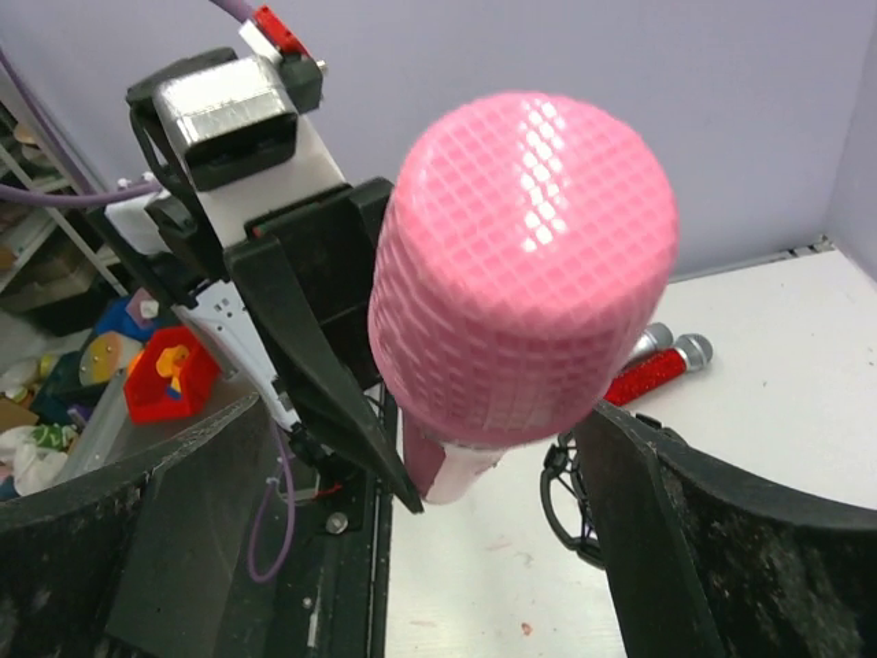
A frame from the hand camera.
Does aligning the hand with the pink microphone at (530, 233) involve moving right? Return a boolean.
True
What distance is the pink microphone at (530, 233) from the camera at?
About 2.6 in
